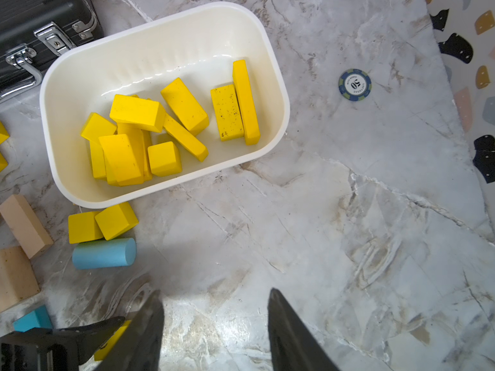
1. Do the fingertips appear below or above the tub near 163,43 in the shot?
Below.
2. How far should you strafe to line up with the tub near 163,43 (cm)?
6.4 cm to the left.
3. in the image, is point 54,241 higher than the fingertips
Yes.
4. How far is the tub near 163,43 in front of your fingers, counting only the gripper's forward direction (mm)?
Around 228 mm.
